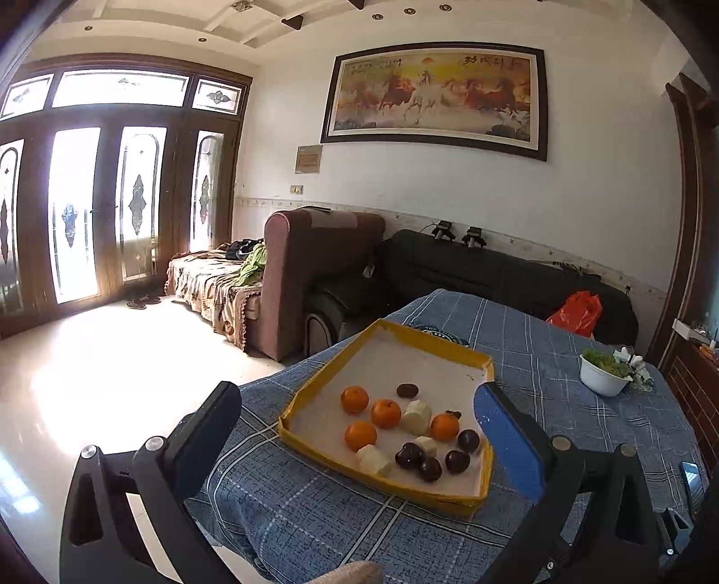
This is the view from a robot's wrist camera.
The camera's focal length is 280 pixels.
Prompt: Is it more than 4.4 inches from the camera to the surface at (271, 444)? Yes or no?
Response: Yes

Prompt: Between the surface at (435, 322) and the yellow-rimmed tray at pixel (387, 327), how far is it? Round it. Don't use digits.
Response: Eight inches

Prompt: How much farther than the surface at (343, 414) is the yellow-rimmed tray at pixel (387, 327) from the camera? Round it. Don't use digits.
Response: Seven inches

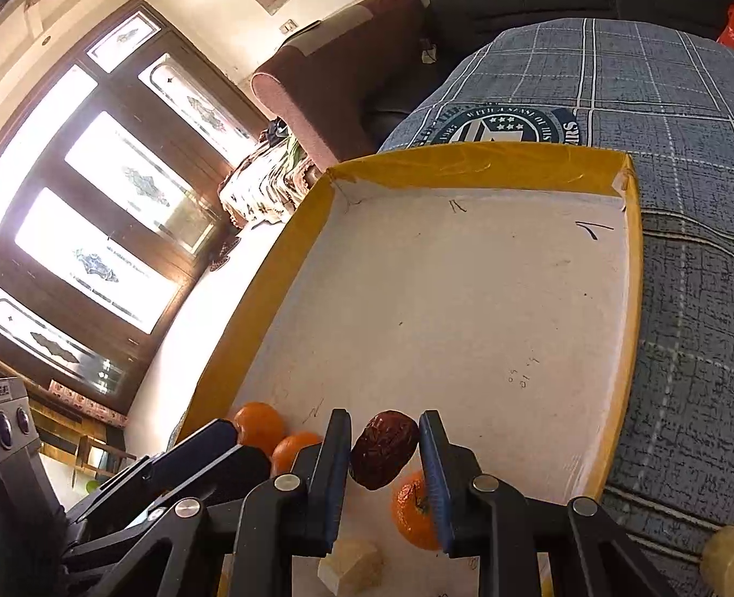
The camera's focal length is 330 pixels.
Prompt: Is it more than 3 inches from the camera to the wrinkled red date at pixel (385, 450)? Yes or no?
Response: Yes

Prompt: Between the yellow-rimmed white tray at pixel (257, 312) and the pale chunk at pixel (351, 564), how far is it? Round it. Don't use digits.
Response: Seven inches

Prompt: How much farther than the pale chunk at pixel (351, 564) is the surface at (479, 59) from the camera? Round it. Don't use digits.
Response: Ten inches

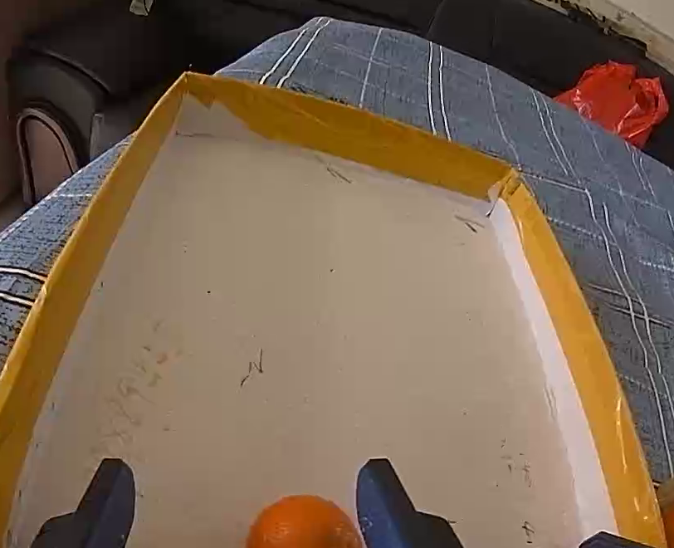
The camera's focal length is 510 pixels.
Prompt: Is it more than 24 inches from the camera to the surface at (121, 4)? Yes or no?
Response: Yes

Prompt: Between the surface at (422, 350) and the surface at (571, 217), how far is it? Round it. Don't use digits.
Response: Ten inches

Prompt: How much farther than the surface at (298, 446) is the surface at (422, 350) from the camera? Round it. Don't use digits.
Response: Two inches

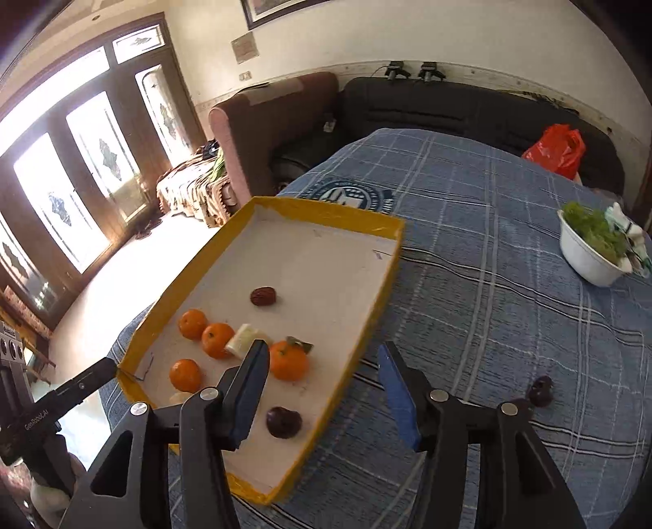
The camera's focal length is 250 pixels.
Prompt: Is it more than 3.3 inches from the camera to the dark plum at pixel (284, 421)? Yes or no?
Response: Yes

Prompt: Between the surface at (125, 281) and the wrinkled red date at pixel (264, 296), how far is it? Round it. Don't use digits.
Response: Eighty-eight inches

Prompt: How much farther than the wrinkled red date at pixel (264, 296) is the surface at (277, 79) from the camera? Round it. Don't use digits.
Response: Fifty-four inches

